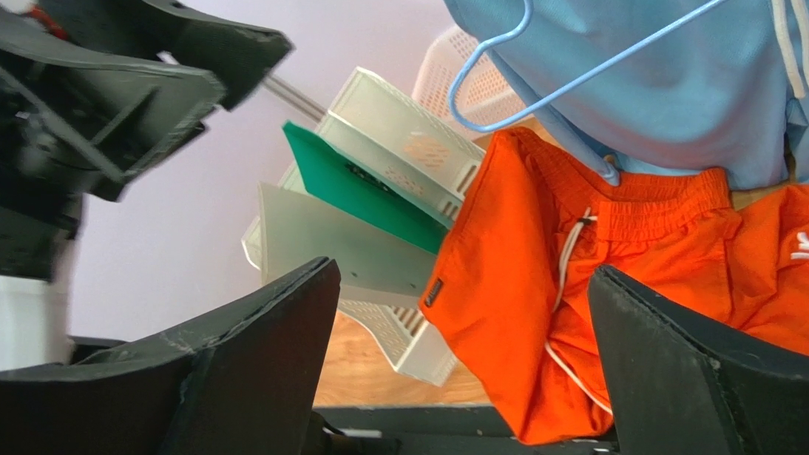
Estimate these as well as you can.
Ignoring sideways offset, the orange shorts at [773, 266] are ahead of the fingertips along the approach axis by 6.4 inches.
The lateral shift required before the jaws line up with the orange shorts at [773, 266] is 11.4 inches to the right.
